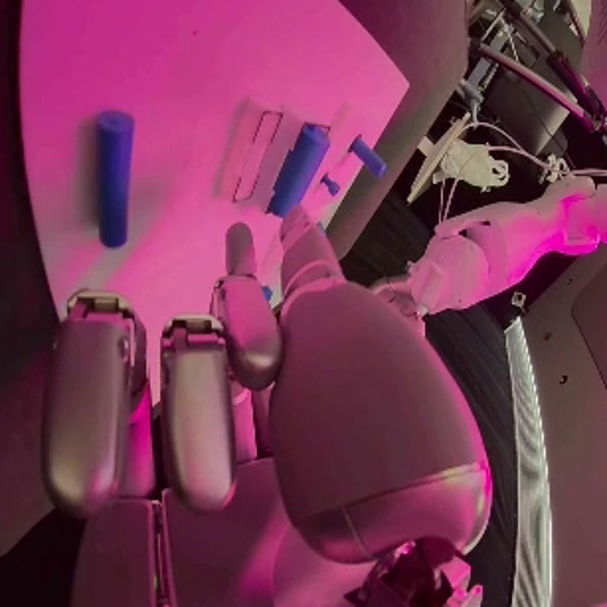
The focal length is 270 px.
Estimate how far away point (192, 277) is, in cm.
20.7
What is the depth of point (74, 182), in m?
0.081
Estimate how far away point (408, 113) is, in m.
0.383
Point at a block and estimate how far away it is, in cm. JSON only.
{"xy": [299, 169], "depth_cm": 17.4}
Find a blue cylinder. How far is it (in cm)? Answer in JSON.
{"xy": [115, 180], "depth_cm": 8.4}
